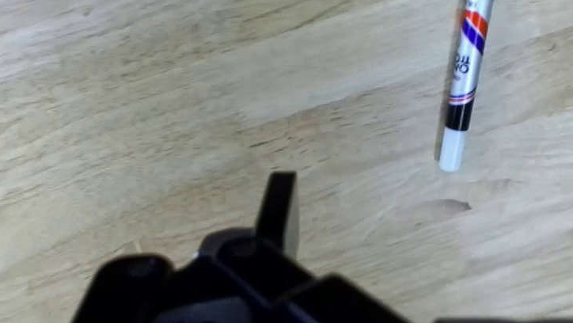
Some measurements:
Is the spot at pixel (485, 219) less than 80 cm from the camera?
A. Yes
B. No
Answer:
A.
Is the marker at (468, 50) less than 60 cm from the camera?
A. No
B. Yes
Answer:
B.
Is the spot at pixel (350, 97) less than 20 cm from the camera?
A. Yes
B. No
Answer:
B.
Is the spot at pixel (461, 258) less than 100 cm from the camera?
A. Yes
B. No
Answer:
A.
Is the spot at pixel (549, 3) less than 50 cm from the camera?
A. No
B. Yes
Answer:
B.
